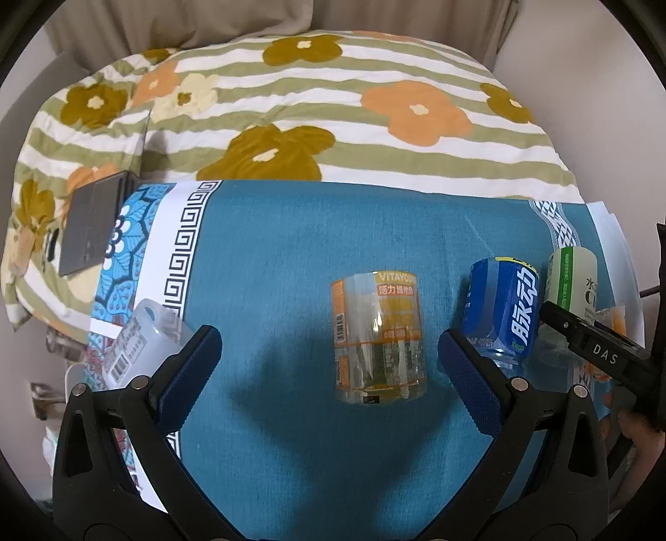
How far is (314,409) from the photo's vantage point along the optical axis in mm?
169

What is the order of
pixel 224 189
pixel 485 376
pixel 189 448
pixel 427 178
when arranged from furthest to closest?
pixel 427 178
pixel 224 189
pixel 189 448
pixel 485 376

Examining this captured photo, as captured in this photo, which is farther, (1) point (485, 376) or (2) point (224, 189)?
(2) point (224, 189)

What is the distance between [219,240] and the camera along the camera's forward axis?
0.217 meters

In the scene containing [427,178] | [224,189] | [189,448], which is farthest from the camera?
[427,178]

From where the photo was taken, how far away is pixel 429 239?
0.222 metres

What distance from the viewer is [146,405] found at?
5.2 centimetres

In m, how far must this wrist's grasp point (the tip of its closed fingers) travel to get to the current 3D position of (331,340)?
0.066

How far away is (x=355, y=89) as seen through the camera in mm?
569

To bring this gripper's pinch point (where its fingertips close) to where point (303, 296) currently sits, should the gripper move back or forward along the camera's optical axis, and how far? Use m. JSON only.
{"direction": "forward", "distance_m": 0.070}

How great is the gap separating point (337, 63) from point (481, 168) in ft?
1.659

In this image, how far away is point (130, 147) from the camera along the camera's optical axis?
1.716 ft

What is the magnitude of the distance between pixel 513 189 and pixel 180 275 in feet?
1.988

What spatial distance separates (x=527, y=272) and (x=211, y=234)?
0.869ft

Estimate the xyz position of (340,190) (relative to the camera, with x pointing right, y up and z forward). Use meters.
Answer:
(0.009, 0.063, 0.246)

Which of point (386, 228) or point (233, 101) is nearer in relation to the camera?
point (386, 228)

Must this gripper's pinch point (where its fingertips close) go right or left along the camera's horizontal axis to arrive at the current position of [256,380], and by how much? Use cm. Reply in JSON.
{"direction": "left", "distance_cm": 5.8}

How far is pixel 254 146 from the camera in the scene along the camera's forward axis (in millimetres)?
498

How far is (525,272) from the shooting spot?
145 mm

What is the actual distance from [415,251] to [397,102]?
1.718 ft

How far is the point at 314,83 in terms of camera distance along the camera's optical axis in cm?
57.6

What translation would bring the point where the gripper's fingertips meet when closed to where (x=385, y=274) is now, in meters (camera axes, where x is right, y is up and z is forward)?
(0.032, 0.023, 0.017)

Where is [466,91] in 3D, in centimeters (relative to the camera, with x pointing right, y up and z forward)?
(42.7, 51.8, 60.6)

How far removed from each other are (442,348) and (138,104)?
1.065 metres

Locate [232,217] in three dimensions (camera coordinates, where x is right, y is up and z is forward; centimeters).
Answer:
(-9.3, 3.6, 22.6)

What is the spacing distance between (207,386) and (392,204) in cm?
23.1

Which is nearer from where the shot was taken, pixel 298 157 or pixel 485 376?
pixel 485 376
